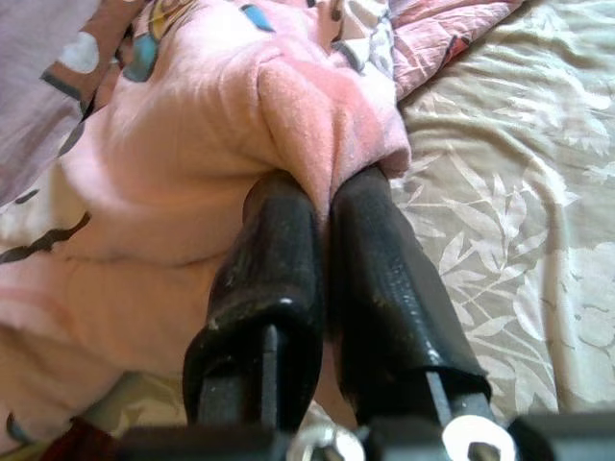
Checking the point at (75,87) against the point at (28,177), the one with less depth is the point at (28,177).
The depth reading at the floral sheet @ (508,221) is 28.4 cm.
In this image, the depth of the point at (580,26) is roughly 35.1 cm.
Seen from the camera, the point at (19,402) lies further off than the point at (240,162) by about 14.5 cm.
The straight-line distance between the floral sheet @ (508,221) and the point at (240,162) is 25.6 cm.
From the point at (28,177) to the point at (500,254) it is 33.0 cm.
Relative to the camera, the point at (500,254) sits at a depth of 27.4 cm.
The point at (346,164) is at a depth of 7.2 cm.
